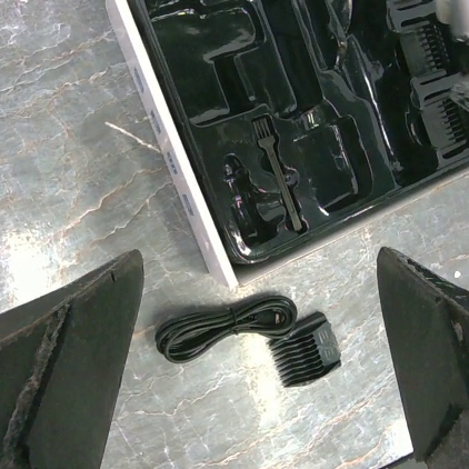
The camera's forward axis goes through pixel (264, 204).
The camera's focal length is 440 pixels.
Operator: Where in 3D space is the small black comb guard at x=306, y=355, relative to the camera? Use the camera axes x right, y down, z forward and give the answer in cm.
Robot: (3.4, 12.3, 35.3)
